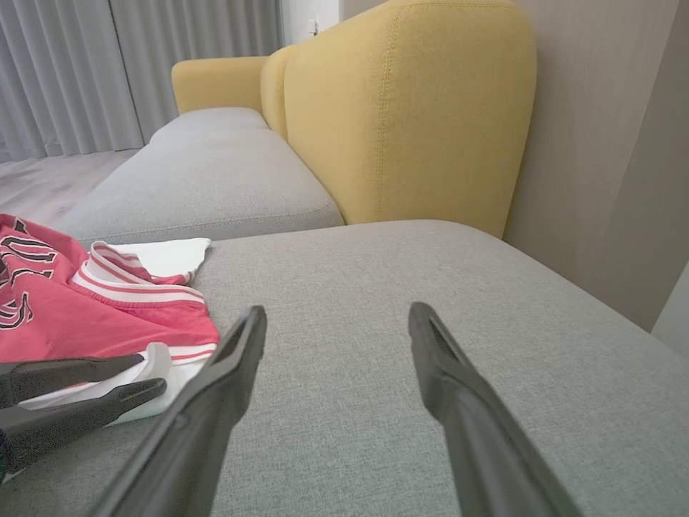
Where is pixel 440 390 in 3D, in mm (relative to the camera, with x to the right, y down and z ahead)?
(22, 31, 80)

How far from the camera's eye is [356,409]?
221 mm

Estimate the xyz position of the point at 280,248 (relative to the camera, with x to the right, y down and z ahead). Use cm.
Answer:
(-7.8, -1.2, 43.4)

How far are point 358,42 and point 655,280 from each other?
2.218 ft

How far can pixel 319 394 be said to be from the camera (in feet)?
0.752

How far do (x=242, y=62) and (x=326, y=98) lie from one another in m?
2.162

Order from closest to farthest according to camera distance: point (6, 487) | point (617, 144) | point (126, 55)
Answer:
point (6, 487), point (617, 144), point (126, 55)

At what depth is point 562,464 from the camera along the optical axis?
19.2 cm

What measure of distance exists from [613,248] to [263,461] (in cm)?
63.0

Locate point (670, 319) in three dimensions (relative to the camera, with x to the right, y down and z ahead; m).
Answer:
(0.631, 0.117, 0.678)

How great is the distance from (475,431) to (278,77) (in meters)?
1.813

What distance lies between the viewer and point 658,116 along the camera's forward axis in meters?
0.488

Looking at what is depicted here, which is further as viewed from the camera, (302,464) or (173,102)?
(173,102)

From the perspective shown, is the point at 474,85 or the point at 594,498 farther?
the point at 474,85

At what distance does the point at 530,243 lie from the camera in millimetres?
701

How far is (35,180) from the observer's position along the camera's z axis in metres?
2.413

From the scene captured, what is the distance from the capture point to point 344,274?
0.368 meters

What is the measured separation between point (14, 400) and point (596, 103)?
2.405ft

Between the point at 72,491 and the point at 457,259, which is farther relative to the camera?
the point at 457,259

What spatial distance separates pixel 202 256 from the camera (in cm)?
40.0

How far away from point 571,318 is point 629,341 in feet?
0.147

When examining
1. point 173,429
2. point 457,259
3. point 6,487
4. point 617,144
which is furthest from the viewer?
point 617,144

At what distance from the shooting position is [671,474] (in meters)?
0.187
